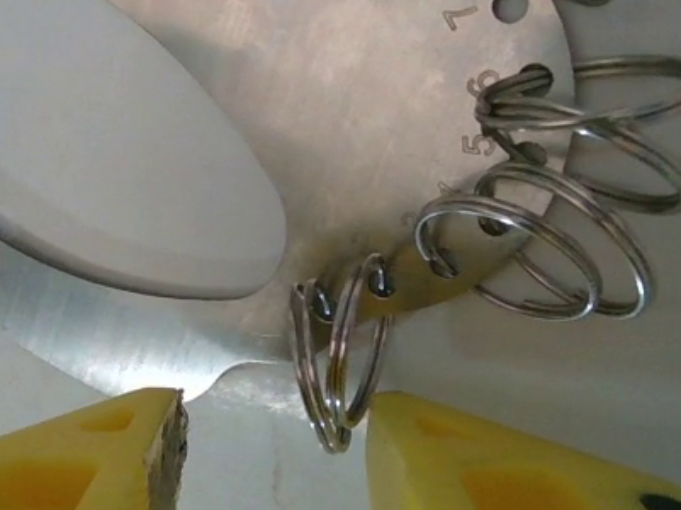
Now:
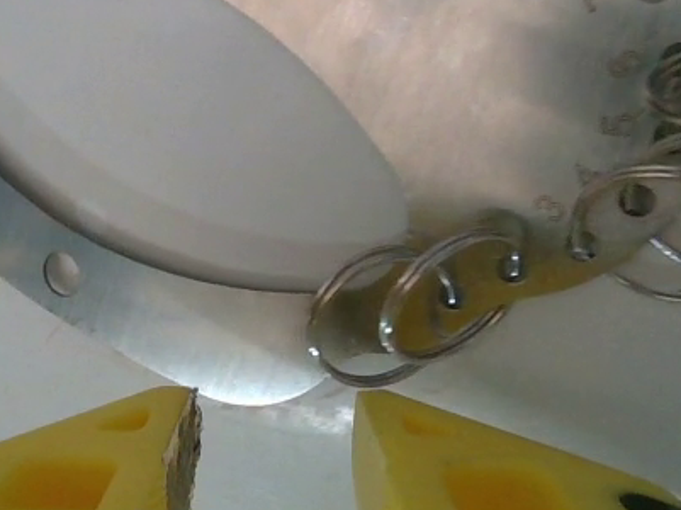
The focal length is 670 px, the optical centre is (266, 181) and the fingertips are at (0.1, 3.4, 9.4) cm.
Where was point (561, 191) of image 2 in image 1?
[425, 207]
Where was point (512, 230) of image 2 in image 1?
[384, 246]
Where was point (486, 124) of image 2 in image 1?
[356, 140]
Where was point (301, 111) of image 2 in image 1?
[192, 122]
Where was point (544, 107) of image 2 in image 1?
[410, 124]
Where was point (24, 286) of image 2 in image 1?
out of view
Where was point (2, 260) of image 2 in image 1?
out of view
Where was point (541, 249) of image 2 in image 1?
[408, 264]
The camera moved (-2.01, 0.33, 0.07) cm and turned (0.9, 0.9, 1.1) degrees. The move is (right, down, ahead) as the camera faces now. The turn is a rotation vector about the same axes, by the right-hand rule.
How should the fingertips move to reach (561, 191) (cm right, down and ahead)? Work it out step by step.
In image 1: (425, 207)
Lens distortion: small
Without the rotation = (425, 207) rotated by (-0.9, -0.9, -1.1) degrees = (415, 214)
Parallax in x = 415 - 561 = -146 px
Pixels from centre = 415 - 266 = 149 px
Depth = (focal length * move right - pixels from centre * move ahead) / parallax = (670 * (-2.01) - 149 * 0.07) / (-146) = (-1346.7 - 10.43) / (-146) = -1357.13 / (-146) = 9.3 cm
Right of the camera = (x - centre x) * depth / focal length = (561 - 266) * 9.3 / 670 = 4.1 cm
Down from the camera = (y - centre y) * depth / focal length = (191 - 181) * 9.3 / 670 = 0.1 cm
From the fingertips = (right, down, depth) - fingertips = (4.1, 0.1, 9.3) - (0.1, 3.4, 9.4) = (4.0, -3.3, -0.1) cm
Between the fingers? no
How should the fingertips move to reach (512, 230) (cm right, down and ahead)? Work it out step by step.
In image 1: (384, 246)
Lens distortion: small
Without the rotation = (384, 246) rotated by (-0.9, -0.9, -1.1) degrees = (375, 254)
Parallax in x = 375 - 512 = -137 px
Pixels from centre = 375 - 266 = 109 px
Depth = (focal length * move right - pixels from centre * move ahead) / parallax = (670 * (-2.01) - 109 * 0.07) / (-137) = (-1346.7 - 7.63) / (-137) = -1354.33 / (-137) = 9.9 cm
Right of the camera = (x - centre x) * depth / focal length = (512 - 266) * 9.9 / 670 = 3.6 cm
Down from the camera = (y - centre y) * depth / focal length = (230 - 181) * 9.9 / 670 = 0.7 cm
From the fingertips = (right, down, depth) - fingertips = (3.6, 0.7, 9.9) - (0.1, 3.4, 9.4) = (3.5, -2.7, 0.5) cm
Between the fingers? no
